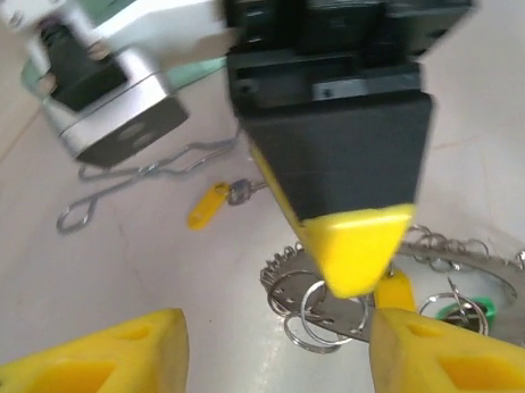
I need the distance between the fingertips and the yellow tag seen at (203,211). About 28.8 centimeters.
